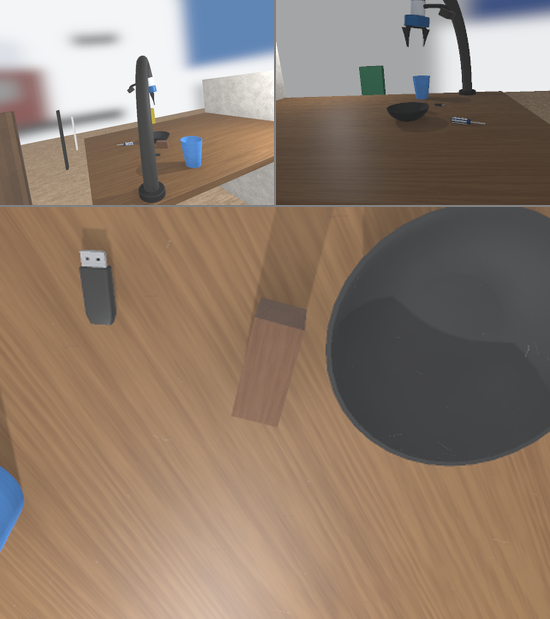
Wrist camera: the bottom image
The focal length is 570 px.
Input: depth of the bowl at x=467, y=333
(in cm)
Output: The depth is 34.9 cm.
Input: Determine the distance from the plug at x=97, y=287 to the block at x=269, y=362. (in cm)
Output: Straight line: 11.3 cm.
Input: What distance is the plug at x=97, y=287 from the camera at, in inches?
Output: 13.7 in from the camera.
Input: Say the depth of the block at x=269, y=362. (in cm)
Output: It's about 33.2 cm away.
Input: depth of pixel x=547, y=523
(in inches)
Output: 16.5 in from the camera.
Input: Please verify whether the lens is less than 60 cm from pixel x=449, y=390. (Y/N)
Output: Y
